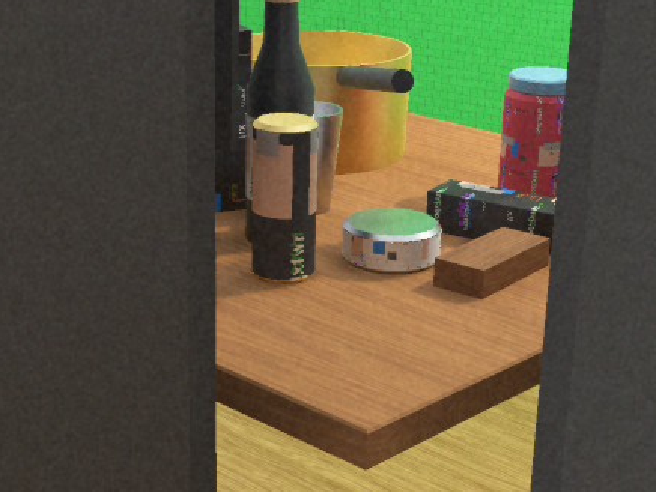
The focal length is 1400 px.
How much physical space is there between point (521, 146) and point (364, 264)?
253mm

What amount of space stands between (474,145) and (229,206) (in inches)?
14.59

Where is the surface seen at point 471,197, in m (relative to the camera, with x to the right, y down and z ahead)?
(0.129, -0.043, 1.271)

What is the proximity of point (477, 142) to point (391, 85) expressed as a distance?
354 millimetres

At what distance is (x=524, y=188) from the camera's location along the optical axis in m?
1.36

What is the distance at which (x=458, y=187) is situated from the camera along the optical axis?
1.30 m

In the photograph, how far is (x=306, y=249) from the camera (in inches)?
45.37

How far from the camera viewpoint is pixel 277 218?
113.6cm

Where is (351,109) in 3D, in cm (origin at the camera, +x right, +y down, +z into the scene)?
(2.4, -14.1, 144.8)

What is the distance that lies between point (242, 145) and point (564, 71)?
1.057 ft

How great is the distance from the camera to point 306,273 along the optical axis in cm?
116.0

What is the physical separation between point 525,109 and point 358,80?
162mm

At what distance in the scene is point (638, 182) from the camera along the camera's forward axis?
773mm

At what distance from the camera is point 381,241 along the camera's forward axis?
3.853 ft

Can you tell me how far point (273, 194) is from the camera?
3.708 feet

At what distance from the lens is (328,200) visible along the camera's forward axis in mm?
1343

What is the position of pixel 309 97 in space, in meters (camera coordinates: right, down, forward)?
(-0.016, -0.128, 1.214)
